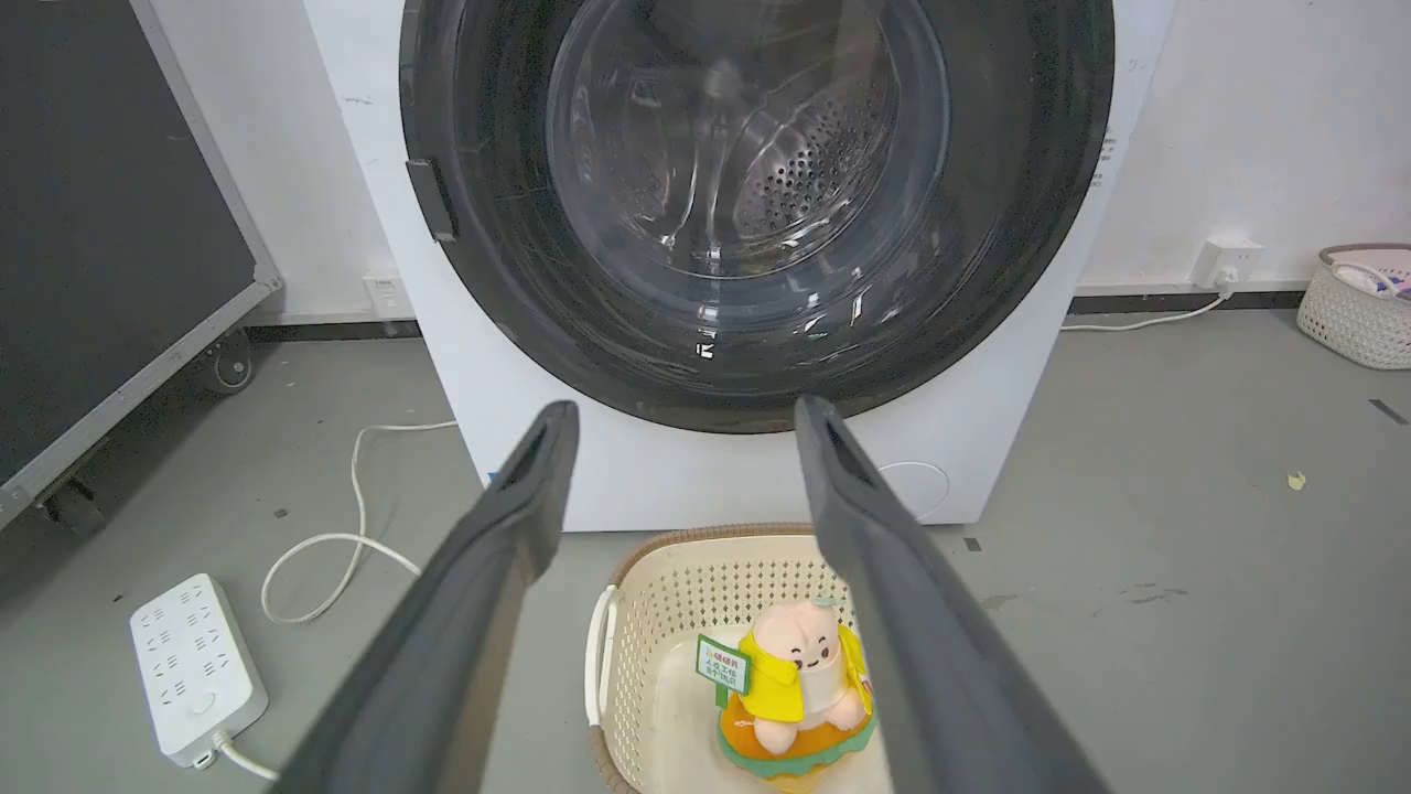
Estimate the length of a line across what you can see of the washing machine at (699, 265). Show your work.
Physical span ≈ 58.7 cm
Edges: (398, 265), (1084, 265)
Span in pixels = 1084 - 398 = 686 px
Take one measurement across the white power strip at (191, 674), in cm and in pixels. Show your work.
Physical span ≈ 10.6 cm
Edges: (146, 694), (247, 651)
Span in pixels = sqrt((247 - 146)^2 + (694 - 651)^2) = 110 px
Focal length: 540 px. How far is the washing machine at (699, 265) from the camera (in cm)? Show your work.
Depth = focal length * physical span / span in pixels = 540 * 58.7 / 686 = 46.2 cm
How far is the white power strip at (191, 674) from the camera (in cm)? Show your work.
Depth = focal length * physical span / span in pixels = 540 * 10.6 / 110 = 52.0 cm
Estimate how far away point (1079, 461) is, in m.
0.77
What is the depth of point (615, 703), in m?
0.44
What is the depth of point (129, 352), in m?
0.77
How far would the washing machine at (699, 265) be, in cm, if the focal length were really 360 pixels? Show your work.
Depth = focal length * physical span / span in pixels = 360 * 58.7 / 686 = 30.8 cm
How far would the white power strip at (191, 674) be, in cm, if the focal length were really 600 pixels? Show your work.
Depth = focal length * physical span / span in pixels = 600 * 10.6 / 110 = 57.8 cm
